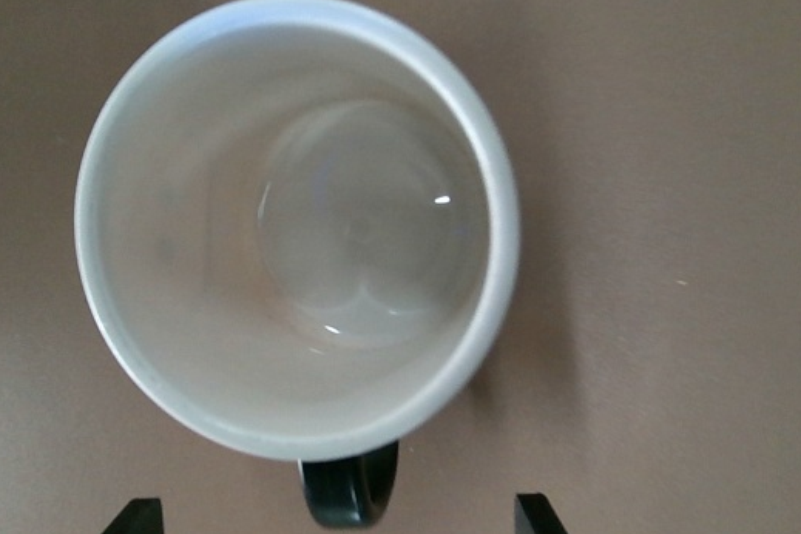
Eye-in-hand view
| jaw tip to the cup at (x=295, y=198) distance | 10.4 cm |
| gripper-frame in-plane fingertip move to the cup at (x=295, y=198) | left: 1.8 cm, up: 8.5 cm |
